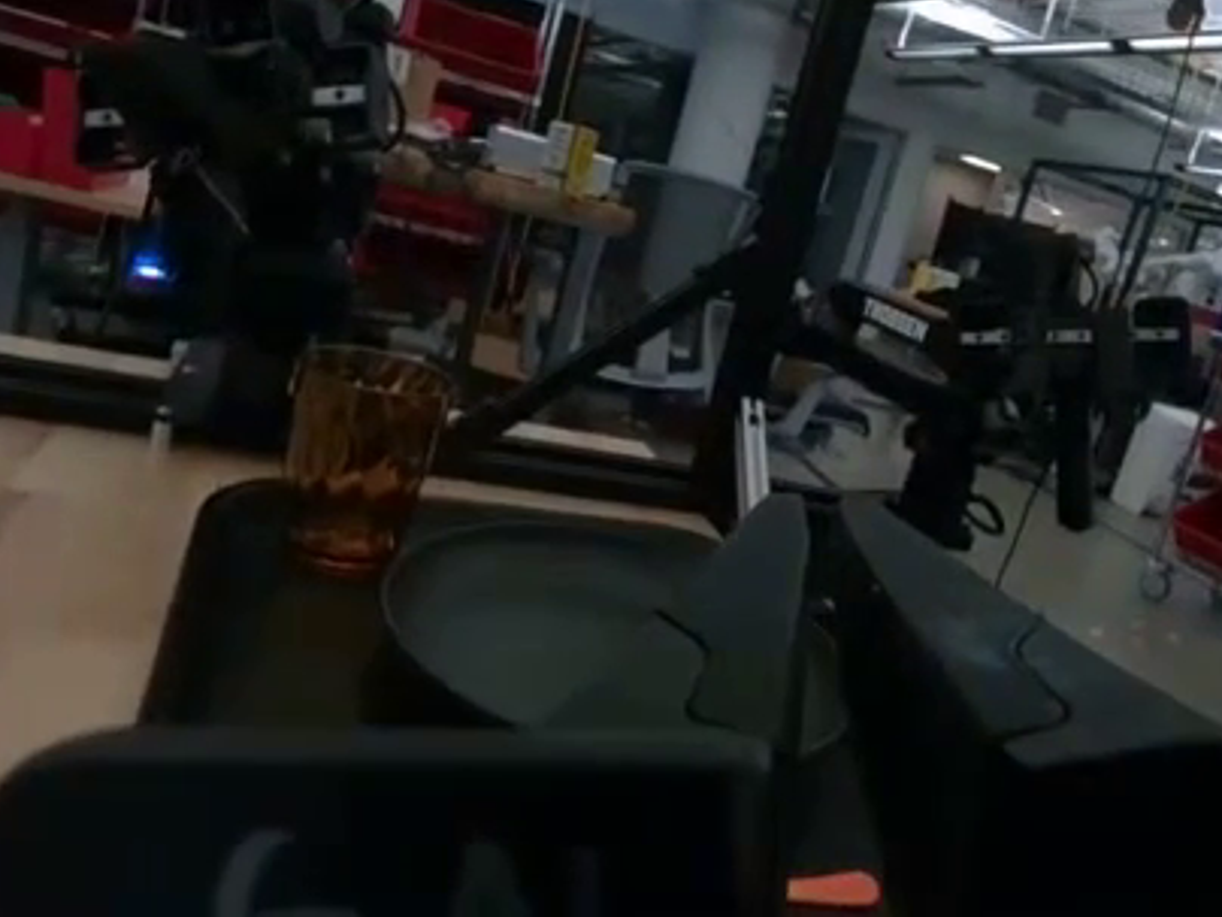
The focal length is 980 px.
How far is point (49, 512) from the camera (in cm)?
52.6
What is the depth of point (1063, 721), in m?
0.060
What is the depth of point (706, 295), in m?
0.766
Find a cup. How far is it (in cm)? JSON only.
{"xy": [370, 391], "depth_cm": 53.7}
